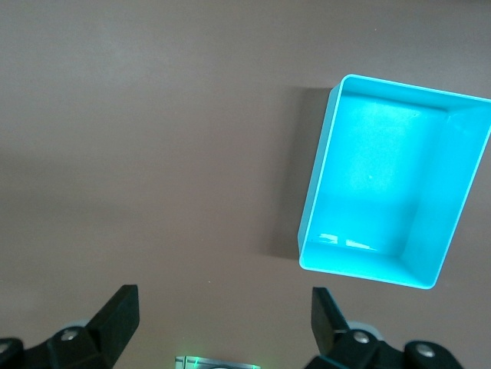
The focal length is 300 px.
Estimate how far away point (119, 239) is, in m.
0.62
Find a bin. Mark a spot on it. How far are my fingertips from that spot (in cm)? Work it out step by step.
Where the fingertips would meet: pixel (227, 294), depth ≈ 16.4 cm
Bin: pixel (316, 192), depth ≈ 47.9 cm
Forward = object depth - fingertip depth = 47.9 - 16.4 = 31.5 cm
Right of the fingertips ≈ 12.2 cm
Down from the fingertips ≈ -4.9 cm
Total distance = sqrt(forward^2 + right^2 + down^2) = sqrt(31.5^2 + 12.2^2 + (-4.9)^2) = 34.1 cm
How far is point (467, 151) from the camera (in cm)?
48.6
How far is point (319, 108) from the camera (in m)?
0.55
